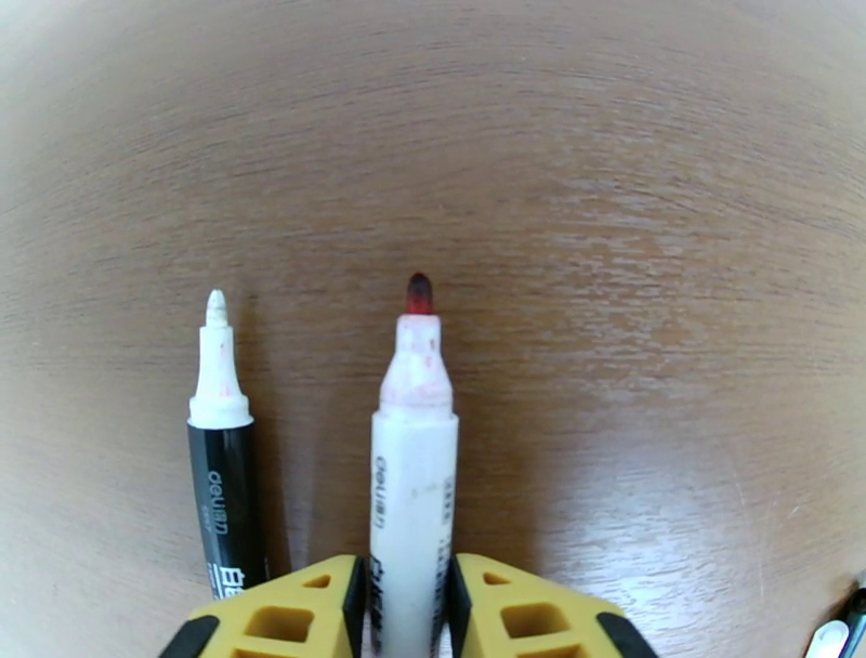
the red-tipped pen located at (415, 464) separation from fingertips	3.0 cm
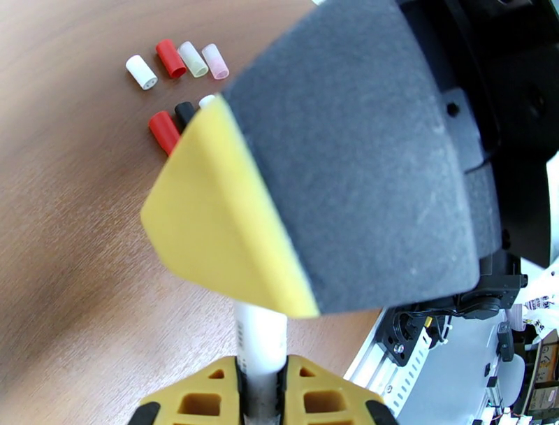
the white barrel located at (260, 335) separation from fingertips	2.6 cm
